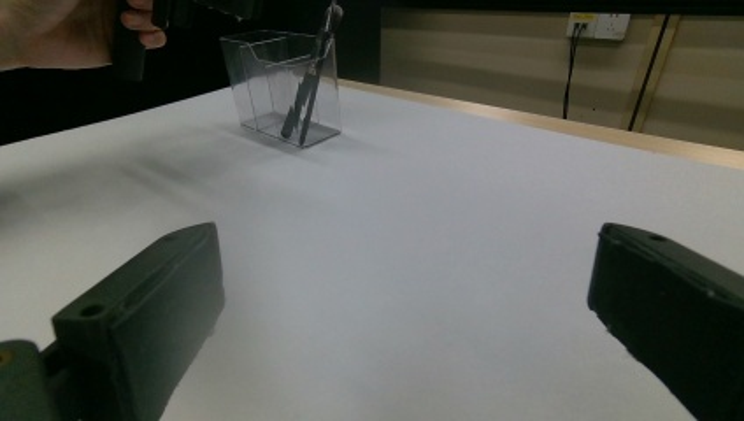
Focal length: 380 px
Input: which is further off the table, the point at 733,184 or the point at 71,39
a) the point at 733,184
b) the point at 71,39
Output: b)
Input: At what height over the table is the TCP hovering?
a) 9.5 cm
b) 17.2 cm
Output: a)
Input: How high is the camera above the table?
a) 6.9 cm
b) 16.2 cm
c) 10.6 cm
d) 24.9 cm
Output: b)
